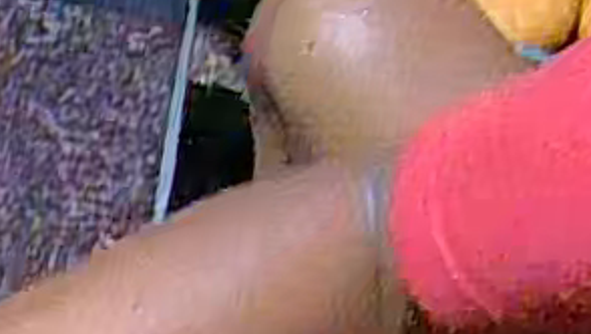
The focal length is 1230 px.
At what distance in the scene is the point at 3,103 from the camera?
611mm

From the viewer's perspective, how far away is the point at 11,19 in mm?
639

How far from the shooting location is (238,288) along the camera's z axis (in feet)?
1.396

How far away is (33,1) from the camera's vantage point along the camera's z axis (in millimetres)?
644

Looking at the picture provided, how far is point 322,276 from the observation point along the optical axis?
1.416 feet

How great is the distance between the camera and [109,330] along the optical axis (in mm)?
405

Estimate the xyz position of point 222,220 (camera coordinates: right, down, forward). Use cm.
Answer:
(-2.7, 1.9, 45.0)

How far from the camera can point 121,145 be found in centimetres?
61.1

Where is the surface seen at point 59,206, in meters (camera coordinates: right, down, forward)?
(-0.114, 0.019, 0.587)

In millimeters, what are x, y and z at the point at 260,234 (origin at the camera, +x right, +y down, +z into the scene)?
(-13, 24, 440)

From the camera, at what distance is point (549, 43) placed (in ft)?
2.280

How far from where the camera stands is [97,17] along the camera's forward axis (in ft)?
2.114
